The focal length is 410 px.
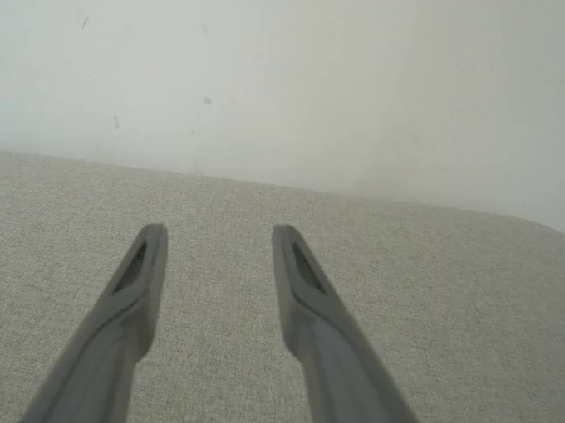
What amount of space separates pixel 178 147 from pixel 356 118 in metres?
0.23

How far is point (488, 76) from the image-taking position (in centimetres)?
47.9

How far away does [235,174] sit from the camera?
0.56 metres

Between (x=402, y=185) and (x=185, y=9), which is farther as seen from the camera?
(x=402, y=185)

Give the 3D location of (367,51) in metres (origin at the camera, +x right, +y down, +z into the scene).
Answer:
(0.093, -0.178, 0.462)

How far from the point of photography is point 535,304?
1.170 ft

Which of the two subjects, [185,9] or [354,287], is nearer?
[354,287]

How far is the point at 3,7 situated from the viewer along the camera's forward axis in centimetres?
42.5

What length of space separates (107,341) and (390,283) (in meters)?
0.28

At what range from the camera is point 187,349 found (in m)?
0.24

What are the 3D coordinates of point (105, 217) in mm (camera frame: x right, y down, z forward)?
(-151, 6, 334)

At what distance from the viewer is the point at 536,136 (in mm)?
523

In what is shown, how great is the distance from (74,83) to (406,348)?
47.1cm

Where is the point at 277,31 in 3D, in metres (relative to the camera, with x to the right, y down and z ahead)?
(-0.006, -0.201, 0.448)

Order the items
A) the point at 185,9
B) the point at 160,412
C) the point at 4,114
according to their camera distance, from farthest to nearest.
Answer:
the point at 4,114, the point at 185,9, the point at 160,412

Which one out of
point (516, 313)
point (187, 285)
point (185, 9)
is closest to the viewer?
point (187, 285)

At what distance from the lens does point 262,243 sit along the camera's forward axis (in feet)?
1.13

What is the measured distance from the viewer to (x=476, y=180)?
1.842ft

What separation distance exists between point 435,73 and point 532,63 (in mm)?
98

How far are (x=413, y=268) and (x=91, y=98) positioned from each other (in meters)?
0.42

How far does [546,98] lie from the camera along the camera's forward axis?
0.49 metres

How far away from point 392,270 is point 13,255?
292 millimetres

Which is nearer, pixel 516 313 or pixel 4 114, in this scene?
pixel 516 313
